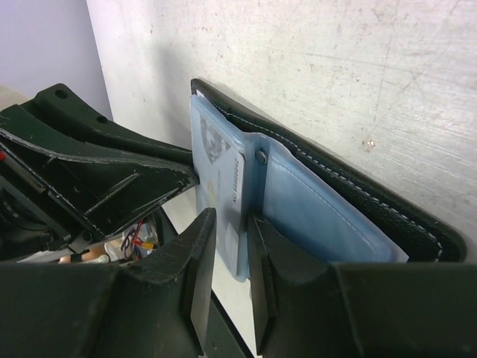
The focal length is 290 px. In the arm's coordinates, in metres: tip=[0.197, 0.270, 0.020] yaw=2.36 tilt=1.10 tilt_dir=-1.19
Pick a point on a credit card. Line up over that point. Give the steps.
Credit card: at (223, 175)
Where the gripper would land: (231, 214)
Error right in the image: about -0.004 m
Error up in the image: about 0.021 m
Image right, in the arm's axes = (cos(yaw), sin(yaw)) = (cos(2.36), sin(2.36)) = (-0.710, 0.704)
Image up, in the arm's axes = (-sin(yaw), cos(yaw)) = (-0.704, -0.710)
Move = error right * image right + error up * image up = -0.004 * (-0.710, 0.704) + 0.021 * (-0.704, -0.710) = (-0.012, -0.018) m
New position = tip + move = (0.197, 0.270) + (-0.012, -0.018) = (0.185, 0.252) m
Length of the move = sqrt((-0.012)^2 + (-0.018)^2) = 0.022 m
Lined up already (within 0.02 m)? 0.022 >= 0.02, so no
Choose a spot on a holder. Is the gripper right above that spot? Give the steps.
Holder: at (387, 212)
Where the gripper would land: (231, 214)
Error right in the image: about 0.070 m
Error up in the image: about 0.041 m
Image right, in the arm's axes = (cos(yaw), sin(yaw)) = (cos(2.36), sin(2.36)) = (-0.710, 0.704)
Image up, in the arm's axes = (-sin(yaw), cos(yaw)) = (-0.704, -0.710)
Move = error right * image right + error up * image up = 0.070 * (-0.710, 0.704) + 0.041 * (-0.704, -0.710) = (-0.079, 0.020) m
New position = tip + move = (0.197, 0.270) + (-0.079, 0.020) = (0.118, 0.290) m
Length of the move = sqrt((-0.079)^2 + 0.020^2) = 0.081 m
Lined up (within 0.02 m)? 0.081 >= 0.02, so no
